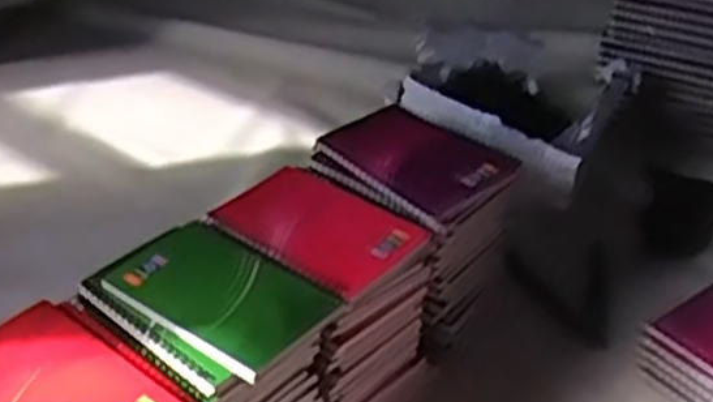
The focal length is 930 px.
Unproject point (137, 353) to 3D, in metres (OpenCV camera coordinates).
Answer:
(-0.126, 0.087, 0.526)

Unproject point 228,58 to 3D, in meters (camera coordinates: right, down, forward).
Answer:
(-0.146, -0.164, 1.059)

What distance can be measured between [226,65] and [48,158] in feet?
0.80

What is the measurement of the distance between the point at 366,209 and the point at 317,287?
0.09 m

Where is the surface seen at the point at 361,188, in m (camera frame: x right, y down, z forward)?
(0.004, -0.009, 0.665)

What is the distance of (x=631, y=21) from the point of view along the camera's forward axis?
877 millimetres

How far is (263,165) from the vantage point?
2.998 feet

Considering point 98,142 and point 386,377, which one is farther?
point 98,142

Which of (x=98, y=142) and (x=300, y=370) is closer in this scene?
(x=300, y=370)

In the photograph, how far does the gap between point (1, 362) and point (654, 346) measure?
1.441 feet

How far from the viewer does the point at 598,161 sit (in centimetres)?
82.9

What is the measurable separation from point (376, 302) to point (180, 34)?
59.7 cm

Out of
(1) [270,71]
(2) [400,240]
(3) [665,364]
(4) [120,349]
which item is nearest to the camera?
(4) [120,349]

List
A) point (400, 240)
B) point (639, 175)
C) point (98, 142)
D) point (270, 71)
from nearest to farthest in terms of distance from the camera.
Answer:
point (400, 240) < point (639, 175) < point (98, 142) < point (270, 71)

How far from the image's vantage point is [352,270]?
572mm

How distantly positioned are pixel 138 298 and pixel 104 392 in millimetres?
73

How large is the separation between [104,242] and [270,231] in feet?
0.94

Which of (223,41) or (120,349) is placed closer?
(120,349)

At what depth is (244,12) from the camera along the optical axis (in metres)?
1.28

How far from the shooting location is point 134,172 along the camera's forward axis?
2.967 feet

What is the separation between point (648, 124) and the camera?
0.89 meters

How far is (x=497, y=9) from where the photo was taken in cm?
121.3

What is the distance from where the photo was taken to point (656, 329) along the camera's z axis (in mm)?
667
